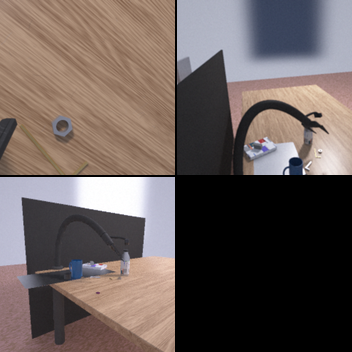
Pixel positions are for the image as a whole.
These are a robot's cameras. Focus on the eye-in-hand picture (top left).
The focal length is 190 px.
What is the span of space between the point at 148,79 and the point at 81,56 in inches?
3.68

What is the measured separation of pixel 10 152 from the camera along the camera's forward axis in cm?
19.3

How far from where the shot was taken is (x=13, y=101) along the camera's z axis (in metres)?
0.20

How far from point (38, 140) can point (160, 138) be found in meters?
0.15

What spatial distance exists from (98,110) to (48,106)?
0.189ft

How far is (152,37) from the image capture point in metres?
0.25

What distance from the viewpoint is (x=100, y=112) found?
0.731 feet

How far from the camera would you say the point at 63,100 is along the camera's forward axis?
0.692 ft

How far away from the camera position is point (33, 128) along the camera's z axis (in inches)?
7.87

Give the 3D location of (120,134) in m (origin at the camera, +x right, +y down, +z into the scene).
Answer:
(0.040, 0.057, 0.229)

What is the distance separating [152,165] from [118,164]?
4.9 centimetres

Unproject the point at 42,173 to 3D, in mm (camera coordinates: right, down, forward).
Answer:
(-46, 89, 200)

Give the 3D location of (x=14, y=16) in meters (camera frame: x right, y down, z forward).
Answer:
(-0.075, -0.073, 0.201)

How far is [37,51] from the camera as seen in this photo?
0.21m

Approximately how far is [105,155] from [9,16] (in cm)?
18.4

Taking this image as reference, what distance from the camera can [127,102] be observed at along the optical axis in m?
0.23

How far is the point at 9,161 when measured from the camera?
19.2 centimetres
